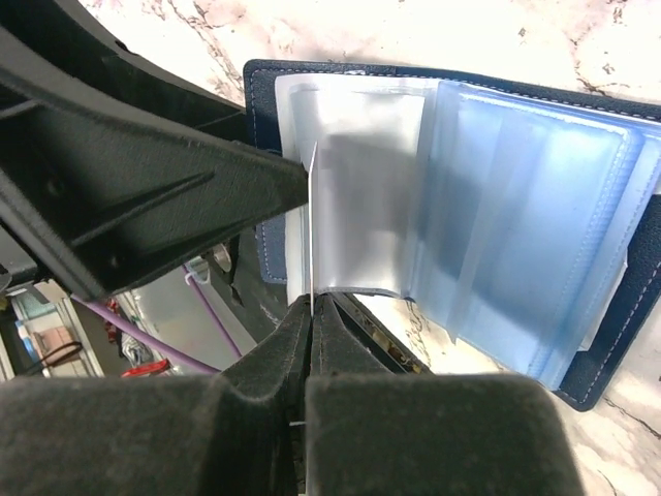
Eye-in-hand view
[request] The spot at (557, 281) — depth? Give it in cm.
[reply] 13.1 centimetres
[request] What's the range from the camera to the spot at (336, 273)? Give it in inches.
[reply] 6.8 inches
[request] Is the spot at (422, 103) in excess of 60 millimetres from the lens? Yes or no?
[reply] yes
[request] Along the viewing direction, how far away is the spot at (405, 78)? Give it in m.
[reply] 0.138 metres
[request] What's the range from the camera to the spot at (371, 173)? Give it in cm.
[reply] 15.6 centimetres
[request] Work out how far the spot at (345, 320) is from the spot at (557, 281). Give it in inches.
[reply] 6.0 inches
